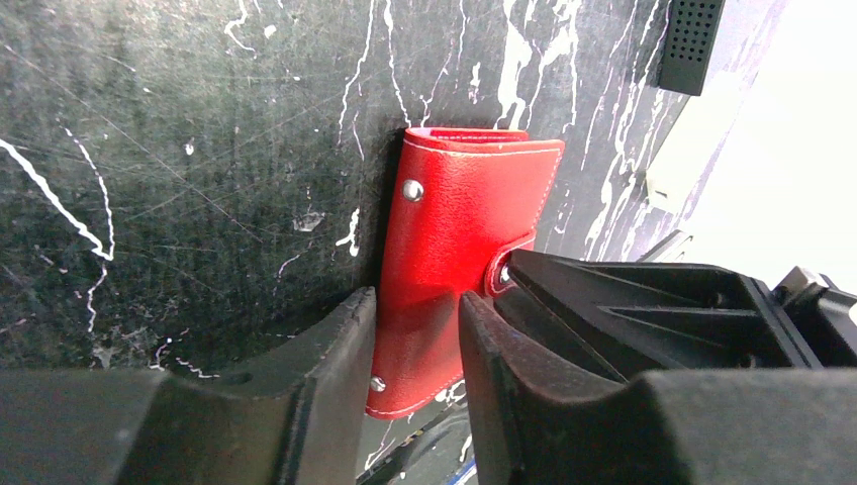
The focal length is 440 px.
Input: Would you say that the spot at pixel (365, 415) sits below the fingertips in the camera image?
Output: yes
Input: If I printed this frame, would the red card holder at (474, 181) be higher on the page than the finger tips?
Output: yes
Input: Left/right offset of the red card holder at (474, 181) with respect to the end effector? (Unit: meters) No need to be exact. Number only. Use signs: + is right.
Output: 0.02
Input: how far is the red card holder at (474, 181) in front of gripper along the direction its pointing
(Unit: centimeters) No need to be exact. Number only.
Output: 2
